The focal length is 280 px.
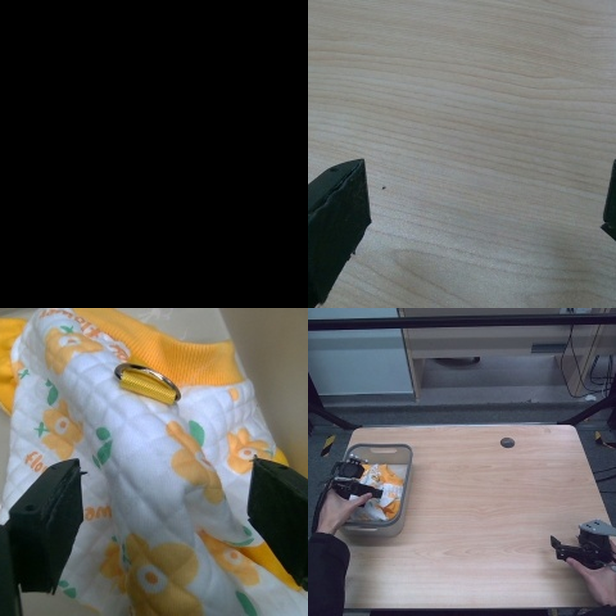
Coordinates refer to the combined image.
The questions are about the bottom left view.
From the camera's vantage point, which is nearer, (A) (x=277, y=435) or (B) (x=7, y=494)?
(B) (x=7, y=494)

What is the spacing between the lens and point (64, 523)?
0.256 feet

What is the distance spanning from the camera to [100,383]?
3.93 inches

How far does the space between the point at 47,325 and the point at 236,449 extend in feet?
0.354

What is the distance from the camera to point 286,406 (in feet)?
0.525

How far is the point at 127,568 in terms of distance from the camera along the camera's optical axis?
0.281ft

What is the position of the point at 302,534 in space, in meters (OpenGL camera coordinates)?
(0.038, -0.019, -0.074)

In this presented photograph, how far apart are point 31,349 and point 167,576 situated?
0.135 meters

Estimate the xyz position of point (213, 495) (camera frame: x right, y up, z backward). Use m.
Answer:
(0.018, -0.011, -0.087)

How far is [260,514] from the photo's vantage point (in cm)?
9.2

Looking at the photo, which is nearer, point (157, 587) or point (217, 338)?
point (157, 587)

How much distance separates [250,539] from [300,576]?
2.2 cm

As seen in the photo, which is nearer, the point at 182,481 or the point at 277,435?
the point at 182,481

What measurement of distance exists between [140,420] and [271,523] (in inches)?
2.02

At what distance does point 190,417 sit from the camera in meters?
0.128

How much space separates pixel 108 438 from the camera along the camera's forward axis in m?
0.091

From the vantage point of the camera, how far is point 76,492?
8.9 cm
